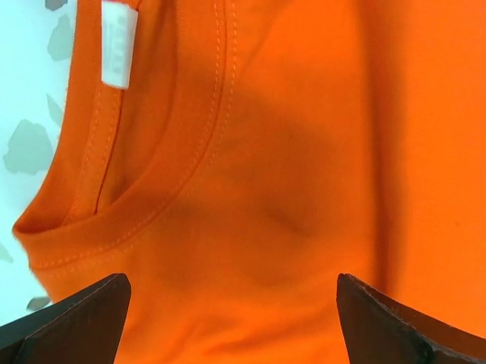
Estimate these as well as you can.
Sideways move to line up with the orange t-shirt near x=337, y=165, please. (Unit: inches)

Roughly 1.8 inches right for the orange t-shirt near x=337, y=165.

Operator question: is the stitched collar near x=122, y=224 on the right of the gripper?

no

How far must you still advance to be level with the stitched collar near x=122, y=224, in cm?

Approx. 2.9 centimetres.

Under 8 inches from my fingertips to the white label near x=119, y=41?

yes

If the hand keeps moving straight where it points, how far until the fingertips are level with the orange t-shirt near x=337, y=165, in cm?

4.3 centimetres more.

